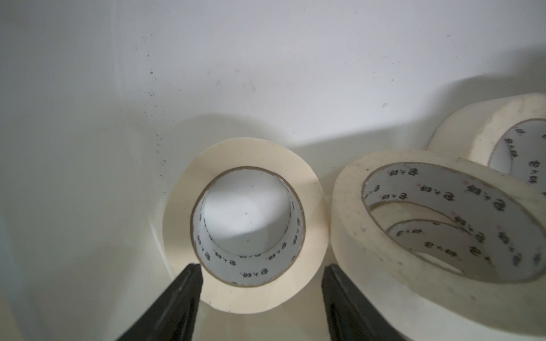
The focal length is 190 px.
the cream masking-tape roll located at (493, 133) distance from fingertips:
189 millimetres.
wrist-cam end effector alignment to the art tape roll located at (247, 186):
17 millimetres to the left, 1 millimetre up.
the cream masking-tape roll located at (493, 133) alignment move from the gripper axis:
Move 168 millimetres to the right and 45 millimetres up.
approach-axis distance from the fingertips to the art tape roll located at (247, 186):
74 millimetres.
